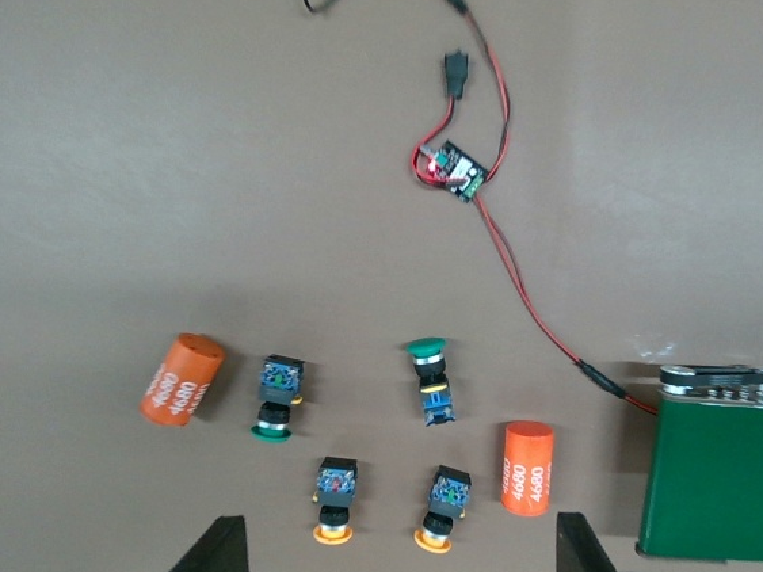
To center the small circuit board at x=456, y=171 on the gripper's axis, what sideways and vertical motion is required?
Move the gripper 1.0 in right and 6.9 in up.
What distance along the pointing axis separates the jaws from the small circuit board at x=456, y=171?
13.0 in forward.
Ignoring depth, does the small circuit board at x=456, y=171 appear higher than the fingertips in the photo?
Yes.
